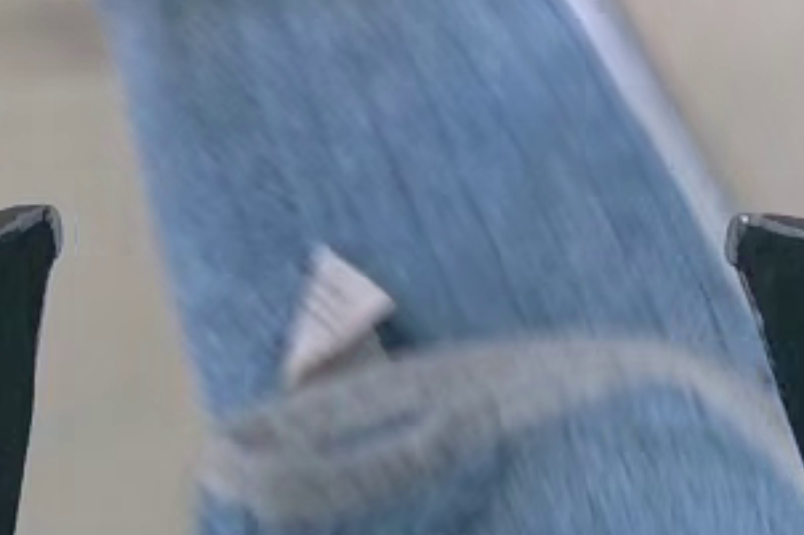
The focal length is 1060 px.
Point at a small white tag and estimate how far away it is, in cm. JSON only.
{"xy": [339, 315], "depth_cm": 19.2}
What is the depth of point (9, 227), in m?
0.09
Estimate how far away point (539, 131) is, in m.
0.22
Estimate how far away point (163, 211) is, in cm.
20.4
